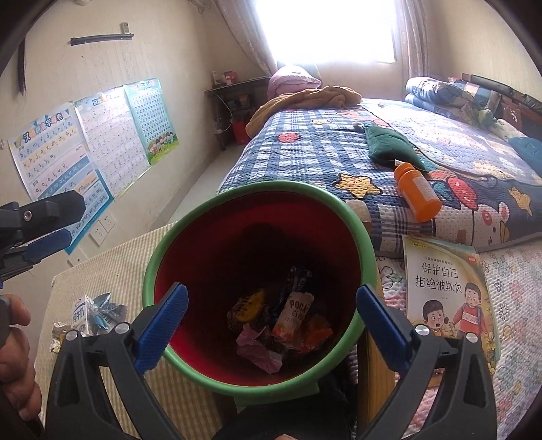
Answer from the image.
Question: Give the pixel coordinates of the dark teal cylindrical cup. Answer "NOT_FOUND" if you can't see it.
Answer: NOT_FOUND

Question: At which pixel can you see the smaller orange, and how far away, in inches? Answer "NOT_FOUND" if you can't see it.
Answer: NOT_FOUND

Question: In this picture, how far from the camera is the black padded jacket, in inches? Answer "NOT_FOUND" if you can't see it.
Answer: NOT_FOUND

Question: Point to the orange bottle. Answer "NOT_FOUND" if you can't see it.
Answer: (418, 193)

